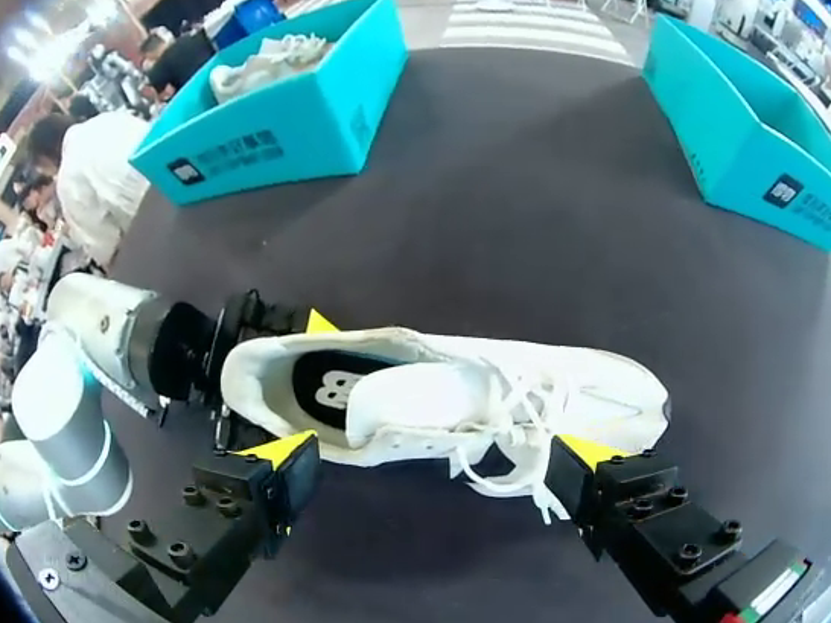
Operator: If a radar at the camera scanned the scene, which of the white tongue at 416,395 or the insole at 324,373 would give the longer echo delay?
Robot: The insole.
Operator: With two side-by-side cameras at this spot, which would have the bigger pixel offset between views: the insole at 324,373 or the white tongue at 416,395?
Robot: The white tongue.
